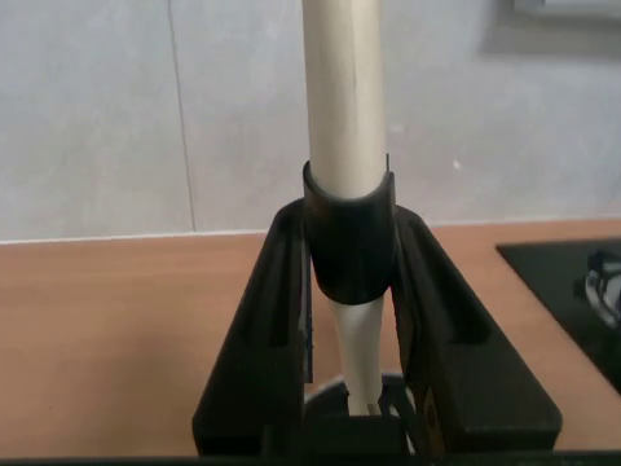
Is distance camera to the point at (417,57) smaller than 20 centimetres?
no
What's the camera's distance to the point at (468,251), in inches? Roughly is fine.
24 inches.
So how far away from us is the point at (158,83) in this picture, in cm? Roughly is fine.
Looks like 55 centimetres.
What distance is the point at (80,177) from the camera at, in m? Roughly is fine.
Around 0.61 metres.
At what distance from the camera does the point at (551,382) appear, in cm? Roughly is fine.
43 centimetres from the camera.
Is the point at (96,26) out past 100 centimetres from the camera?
no
